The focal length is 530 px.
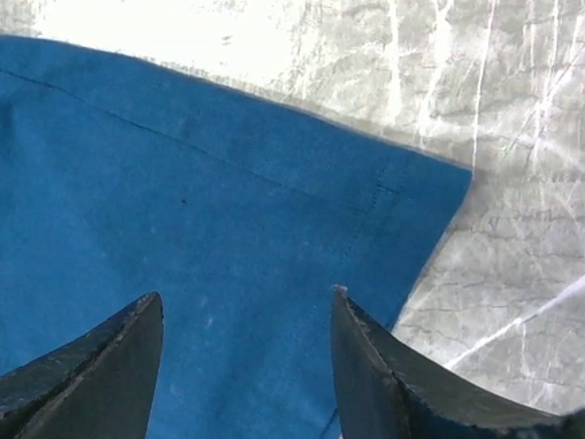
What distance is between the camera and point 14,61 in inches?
8.14

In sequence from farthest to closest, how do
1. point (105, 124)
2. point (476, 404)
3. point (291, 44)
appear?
1. point (105, 124)
2. point (291, 44)
3. point (476, 404)

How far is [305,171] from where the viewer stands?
0.19 metres

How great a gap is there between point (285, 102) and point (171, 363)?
4.69 inches

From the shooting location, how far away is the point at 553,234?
0.564 feet

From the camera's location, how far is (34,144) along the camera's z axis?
8.36 inches

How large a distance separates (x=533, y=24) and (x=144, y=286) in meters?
0.17

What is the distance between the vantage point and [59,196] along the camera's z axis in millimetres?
216

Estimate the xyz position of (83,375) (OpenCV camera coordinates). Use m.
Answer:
(-0.035, 0.026, 0.086)

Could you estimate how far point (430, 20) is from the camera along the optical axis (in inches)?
6.60

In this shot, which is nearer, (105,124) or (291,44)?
(291,44)

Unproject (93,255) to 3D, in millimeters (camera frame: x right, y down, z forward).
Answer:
(-84, 15, 218)

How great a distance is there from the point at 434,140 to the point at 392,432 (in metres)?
0.12

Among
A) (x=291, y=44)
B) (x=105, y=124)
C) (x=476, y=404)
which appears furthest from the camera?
(x=105, y=124)

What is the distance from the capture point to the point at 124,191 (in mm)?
208

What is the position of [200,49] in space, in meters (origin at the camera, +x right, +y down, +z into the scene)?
(-0.033, -0.061, 0.189)

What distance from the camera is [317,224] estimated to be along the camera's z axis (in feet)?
0.63

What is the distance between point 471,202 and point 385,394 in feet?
0.36

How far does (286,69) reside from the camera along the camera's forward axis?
18.3cm

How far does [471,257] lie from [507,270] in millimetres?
12

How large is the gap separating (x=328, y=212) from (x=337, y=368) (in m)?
0.07

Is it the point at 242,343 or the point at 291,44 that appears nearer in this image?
the point at 291,44

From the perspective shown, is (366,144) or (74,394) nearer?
(74,394)
